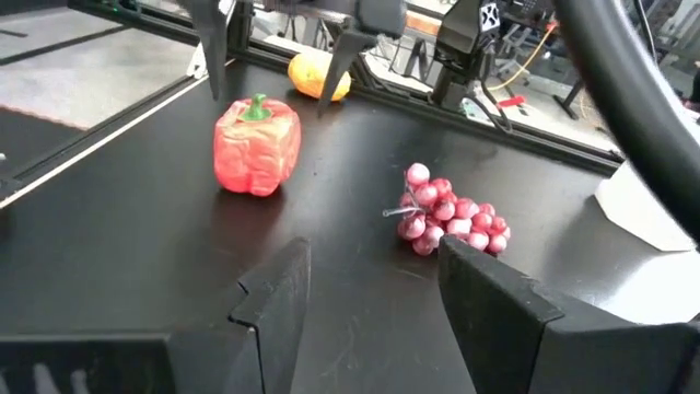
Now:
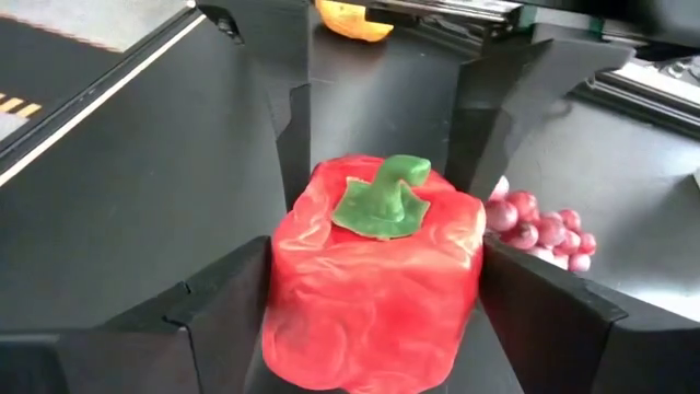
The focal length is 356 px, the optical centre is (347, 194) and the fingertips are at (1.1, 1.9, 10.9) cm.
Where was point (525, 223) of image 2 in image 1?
[444, 199]
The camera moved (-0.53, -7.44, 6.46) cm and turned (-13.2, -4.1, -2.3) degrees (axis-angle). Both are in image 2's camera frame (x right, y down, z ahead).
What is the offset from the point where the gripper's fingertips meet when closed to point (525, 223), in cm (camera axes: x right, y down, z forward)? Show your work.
Match in image 1: (444, 199)
Lens distortion: small
With the camera's turn undone = (444, 199) rotated by (13.2, 4.1, 2.3) degrees = (476, 120)
Parallax in y = 120 − 223 = -103 px
Pixels from centre = 120 − 194 = -74 px
Depth = (focal length × move down − pixels from centre × move ahead) ÷ parallax = (356 × (-7.44) − (-74) × 6.46) ÷ (-103) = (-2648.64 − (-478.04)) ÷ (-103) = -2170.6 ÷ (-103) = 21.1 cm
Right of the camera = (x − centre x) × depth ÷ focal length = (525 − 347) × 21.1 ÷ 356 = 10.6 cm
Down from the camera = (y − centre y) × depth ÷ focal length = (223 − 194) × 21.1 ÷ 356 = 1.7 cm
Offset = (right, down, depth) − fingertips = (10.6, 1.7, 21.1) − (1.1, 1.9, 10.9) = (9.5, -0.2, 10.2) cm
Is that point where the fingertips would close? no
